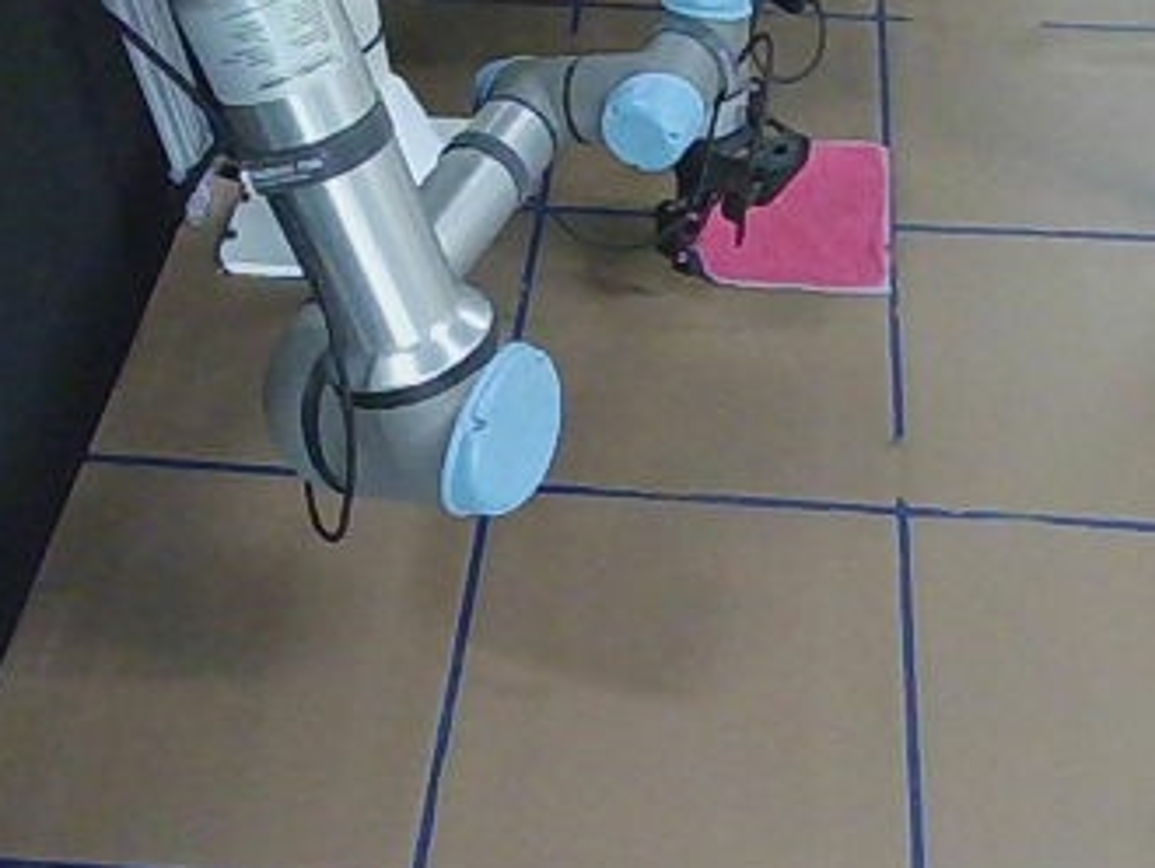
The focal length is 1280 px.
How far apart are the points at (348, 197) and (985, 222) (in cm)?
91.9
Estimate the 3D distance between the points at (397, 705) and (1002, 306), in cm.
76.9
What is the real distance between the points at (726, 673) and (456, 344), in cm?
44.3
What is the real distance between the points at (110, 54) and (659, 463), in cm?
72.2
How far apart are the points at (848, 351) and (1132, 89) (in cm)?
60.1
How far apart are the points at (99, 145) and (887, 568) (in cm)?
99.3
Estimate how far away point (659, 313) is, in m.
1.385
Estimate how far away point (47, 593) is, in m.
1.181
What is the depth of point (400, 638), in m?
1.154
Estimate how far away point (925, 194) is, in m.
1.496
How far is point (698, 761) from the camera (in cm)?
108.4
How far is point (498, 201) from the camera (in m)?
1.071
